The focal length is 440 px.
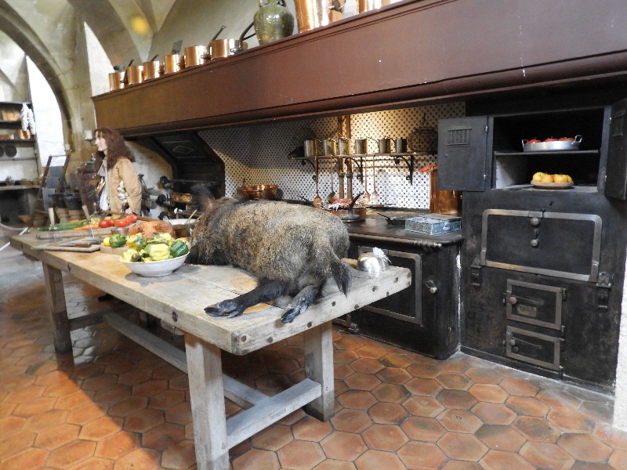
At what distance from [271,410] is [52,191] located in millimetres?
8748

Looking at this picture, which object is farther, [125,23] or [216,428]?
[125,23]

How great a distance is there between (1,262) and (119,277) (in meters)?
6.43

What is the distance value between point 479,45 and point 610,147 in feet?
3.21

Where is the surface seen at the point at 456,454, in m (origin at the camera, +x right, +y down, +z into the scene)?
(0.77, 1.19, 2.35)

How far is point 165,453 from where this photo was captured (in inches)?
95.9

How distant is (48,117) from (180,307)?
13518 millimetres

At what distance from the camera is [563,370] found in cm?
300

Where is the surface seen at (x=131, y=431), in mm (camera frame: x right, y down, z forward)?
(-1108, 1194, 2648)

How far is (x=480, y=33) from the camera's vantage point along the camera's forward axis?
2627 mm

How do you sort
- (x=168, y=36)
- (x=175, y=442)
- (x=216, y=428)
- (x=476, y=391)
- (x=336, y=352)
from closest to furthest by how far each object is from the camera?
(x=216, y=428), (x=175, y=442), (x=476, y=391), (x=336, y=352), (x=168, y=36)

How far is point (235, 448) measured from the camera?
2453mm

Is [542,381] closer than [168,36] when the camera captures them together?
Yes

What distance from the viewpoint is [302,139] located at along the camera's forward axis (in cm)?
523

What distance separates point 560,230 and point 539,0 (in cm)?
140

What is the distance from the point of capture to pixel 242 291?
217 cm

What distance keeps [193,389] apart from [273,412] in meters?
0.51

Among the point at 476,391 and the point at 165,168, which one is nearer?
the point at 476,391

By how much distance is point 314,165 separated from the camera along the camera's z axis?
5078mm

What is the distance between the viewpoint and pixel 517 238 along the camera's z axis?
10.1 feet

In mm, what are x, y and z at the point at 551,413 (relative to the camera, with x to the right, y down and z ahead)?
(1479, 1109, 2709)

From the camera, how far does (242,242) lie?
2.45m

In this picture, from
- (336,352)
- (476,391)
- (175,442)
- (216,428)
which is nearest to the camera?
(216,428)
